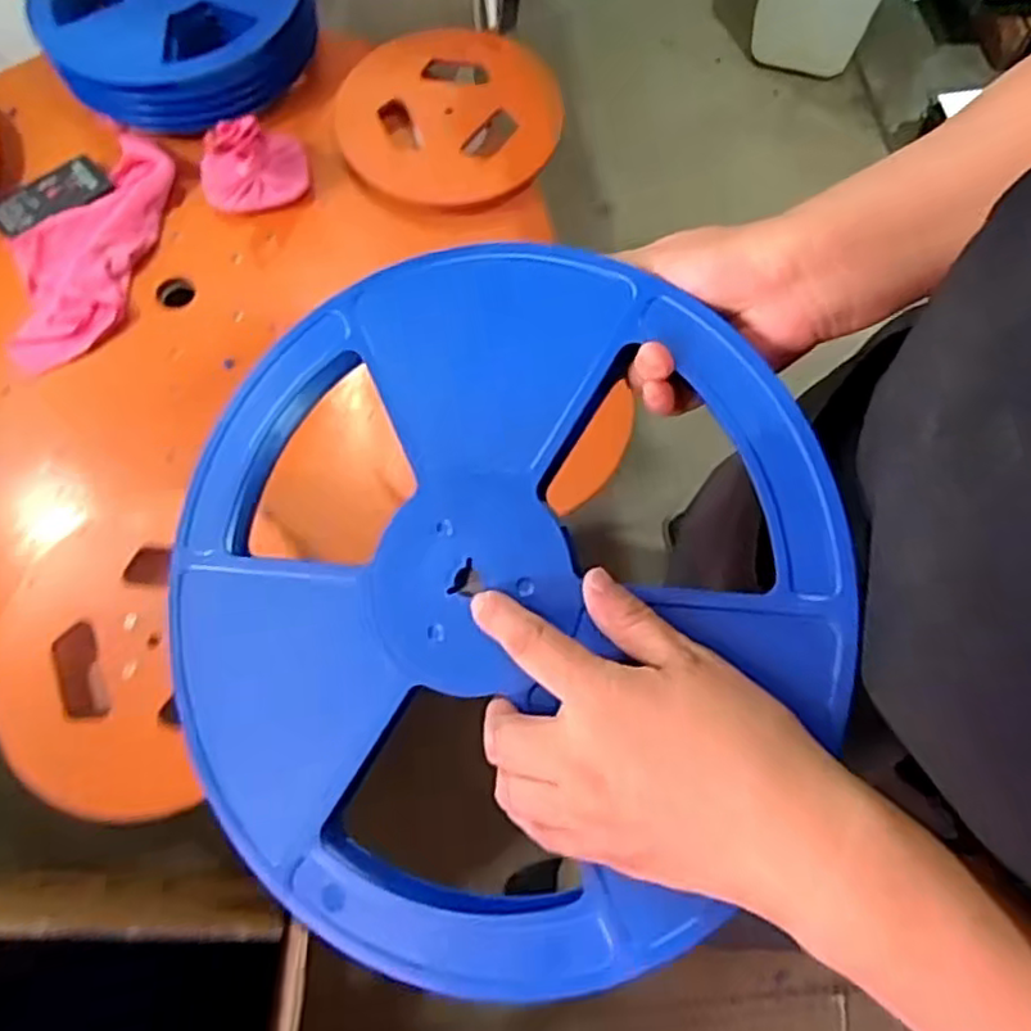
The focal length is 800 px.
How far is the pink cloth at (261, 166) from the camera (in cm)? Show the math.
Edges: (199, 168), (309, 167)
True span ≈ 12.7 cm
Span in pixels = √((309 - 199)² + (168 - 167)²) = 110 px
Distance = focal length · true span / span in pixels = 800 · 12.7 / 110 = 92.4 cm
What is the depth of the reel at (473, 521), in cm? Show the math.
Edges: (510, 244), (510, 1003)
True span ≈ 35.3 cm
Span in pixels = 1003 - 244 = 759 px
Distance = focal length · true span / span in pixels = 800 · 35.3 / 759 = 37.2 cm
